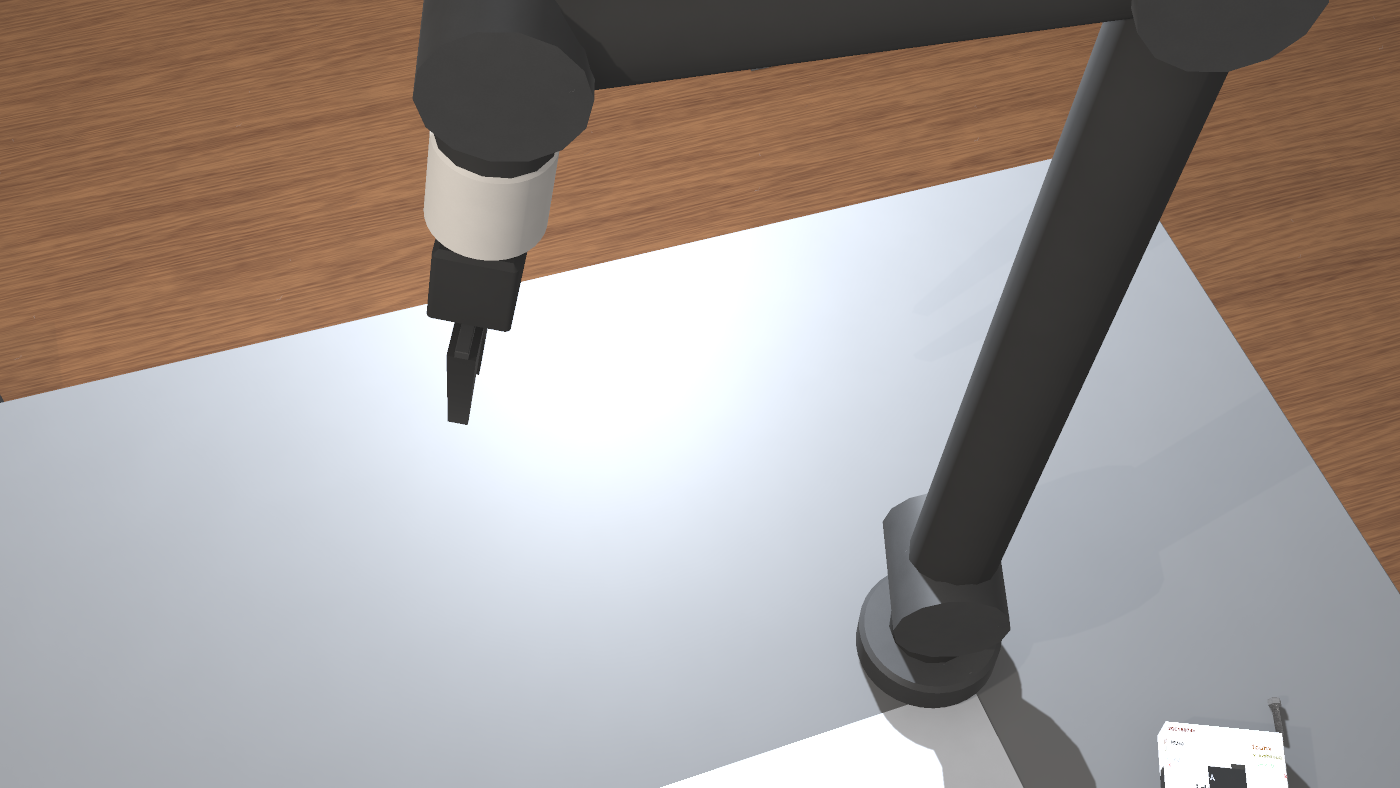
Q: Give me the depth of the bolt at x=1276, y=713.
a. 4.4 feet b. 8.9 feet
A: a
Q: Distance of the point at x=285, y=235 from the lens?
a. 8.6 feet b. 5.1 feet
A: a
Q: Please verify whether the lens is less than 1.3 feet from the point at x=512, y=130.
a. No b. Yes
A: a
Q: whether the point at x=77, y=742 is farther from the viewer than the point at x=30, y=127
a. Yes b. No
A: b
Q: Looking at this photo, would you say the point at x=783, y=31 is nearer to the camera than the point at x=944, y=663?
a. Yes b. No
A: a
Q: distance camera the point at x=901, y=621
a. 2.1 feet b. 4.1 feet
A: b
Q: How far does the point at x=512, y=130 sit from the bolt at x=1276, y=713?
a. 7.7 feet b. 4.6 feet c. 2.8 feet
A: c
Q: How far is the point at x=30, y=127 to the point at x=901, y=621?
a. 4.6 feet b. 6.6 feet c. 9.7 feet d. 3.1 feet
A: b
